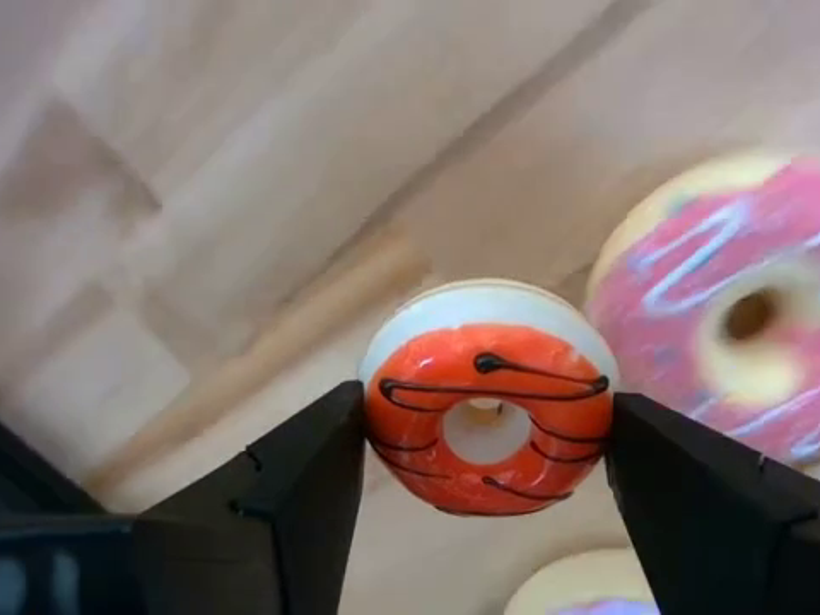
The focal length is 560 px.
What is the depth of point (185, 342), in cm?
17.1
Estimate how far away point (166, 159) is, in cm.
15.0
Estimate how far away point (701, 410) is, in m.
0.137
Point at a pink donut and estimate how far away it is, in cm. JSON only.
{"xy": [798, 245], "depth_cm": 12.1}
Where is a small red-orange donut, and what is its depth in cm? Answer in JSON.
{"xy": [487, 347], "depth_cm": 8.7}
